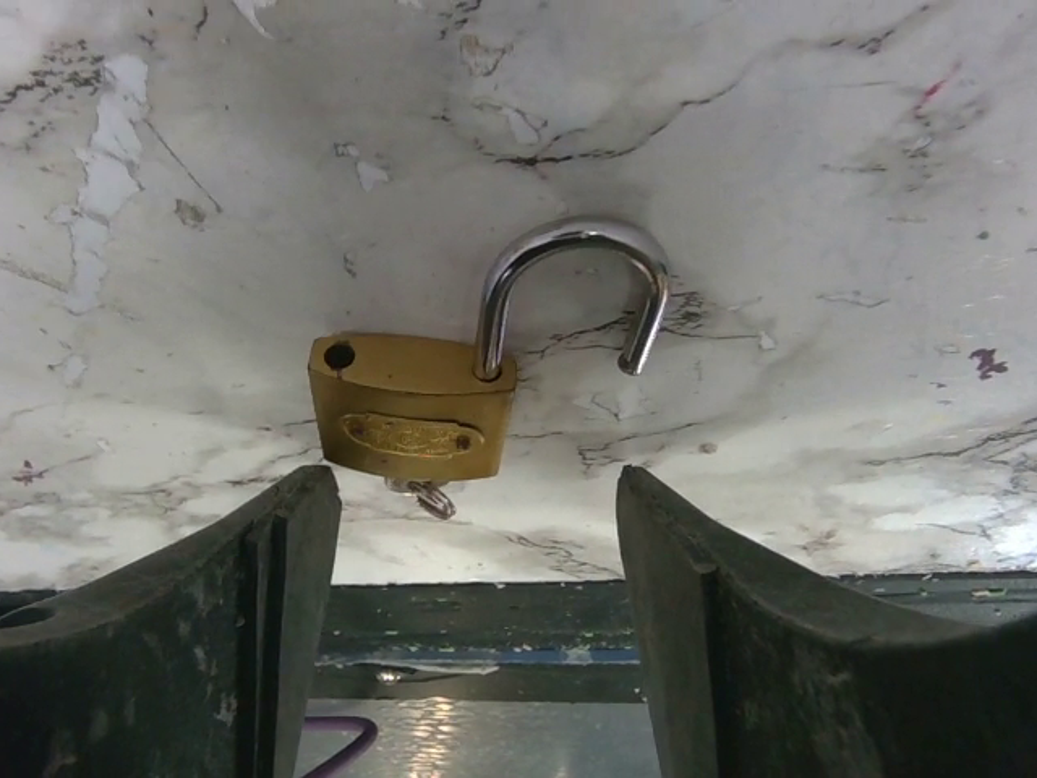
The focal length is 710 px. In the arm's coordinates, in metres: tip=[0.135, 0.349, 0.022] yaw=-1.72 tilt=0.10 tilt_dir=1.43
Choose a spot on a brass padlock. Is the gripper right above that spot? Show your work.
Brass padlock: pixel (412, 393)
Going straight down, the gripper lands at: (475, 482)
Gap right in the image ≈ -0.011 m
Gap up in the image ≈ 0.030 m
Image right, in the arm's axes = (cos(yaw), sin(yaw)) = (cos(-1.72), sin(-1.72)) = (-0.149, -0.989)
Image up, in the arm's axes = (-sin(yaw), cos(yaw)) = (0.989, -0.149)
Move = gap right × image right + gap up × image up = -0.011 × (-0.149, -0.989) + 0.030 × (0.989, -0.149) = (0.031, 0.006) m
Target = tip + move = (0.135, 0.349) + (0.031, 0.006) = (0.166, 0.355) m
Distance to move = √(0.031² + 0.006²) = 0.032 m
Lined up (within 0.02 m)? 0.032 ≥ 0.02, so no
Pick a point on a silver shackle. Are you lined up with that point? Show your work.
Silver shackle: pixel (584, 230)
Going straight down, the gripper lands at: (475, 482)
Gap right in the image ≈ 0.017 m
Gap up in the image ≈ 0.061 m
Image right, in the arm's axes = (cos(yaw), sin(yaw)) = (cos(-1.72), sin(-1.72)) = (-0.149, -0.989)
Image up, in the arm's axes = (-sin(yaw), cos(yaw)) = (0.989, -0.149)
Move = gap right × image right + gap up × image up = 0.017 × (-0.149, -0.989) + 0.061 × (0.989, -0.149) = (0.058, -0.026) m
Target = tip + move = (0.135, 0.349) + (0.058, -0.026) = (0.193, 0.323) m
Distance to move = √(0.058² + (-0.026)²) = 0.064 m
Lined up (within 0.02 m)? 0.064 ≥ 0.02, so no
